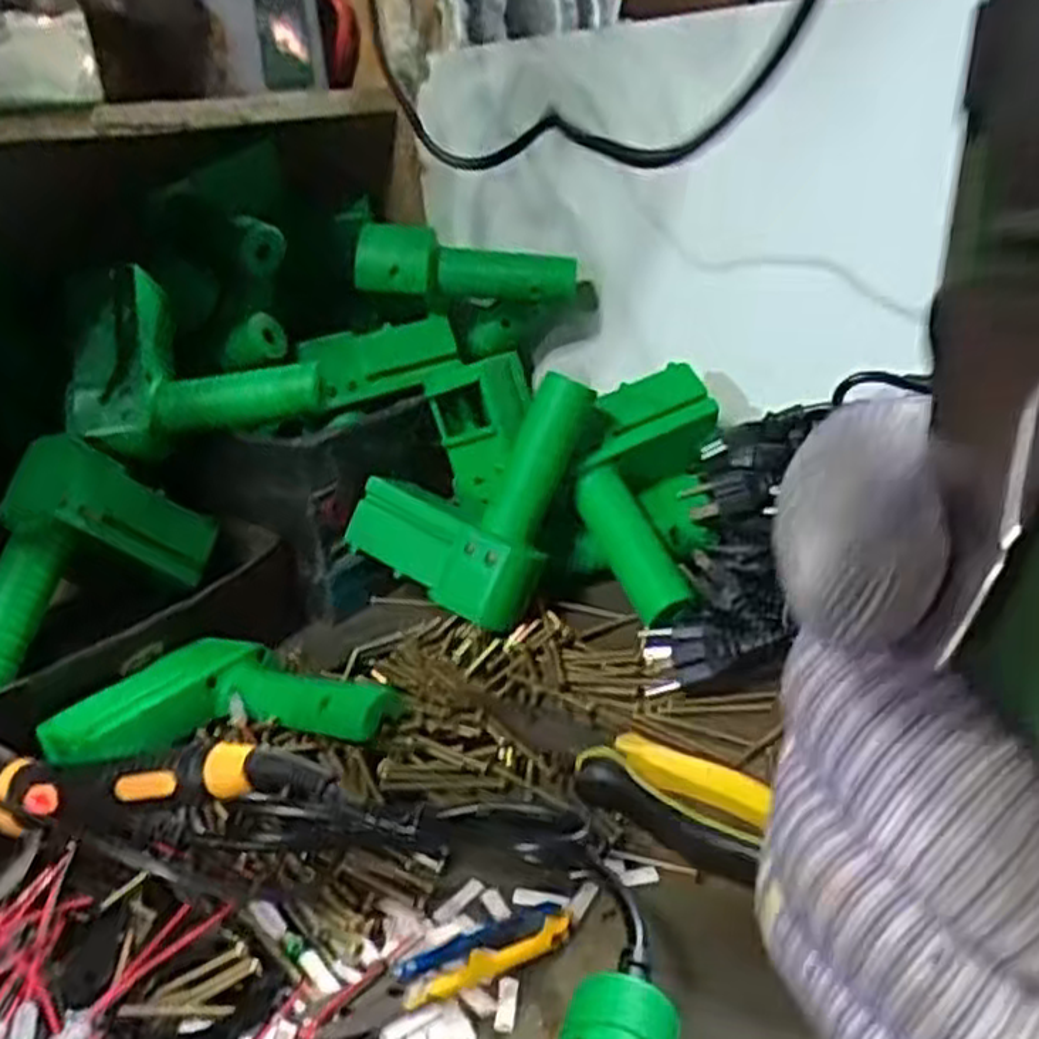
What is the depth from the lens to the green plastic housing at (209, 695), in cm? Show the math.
Opposite edges: (36, 730), (400, 702)
Actual span across the view ≈ 18.4 cm
Apparent span = √((400 - 36)² + (730 - 702)²) = 365 px
Focal length ≈ 990 px
Distance from the camera = focal length × actual span / apparent span = 990 × 18.4 / 365 = 49.9 cm
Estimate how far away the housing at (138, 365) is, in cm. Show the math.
Opposite edges: (97, 315), (316, 411)
Actual span across the view ≈ 14.7 cm
Apparent span = √((316 - 97)² + (411 - 315)²) = 239 px
Distance from the camera = focal length × actual span / apparent span = 990 × 14.7 / 239 = 60.9 cm
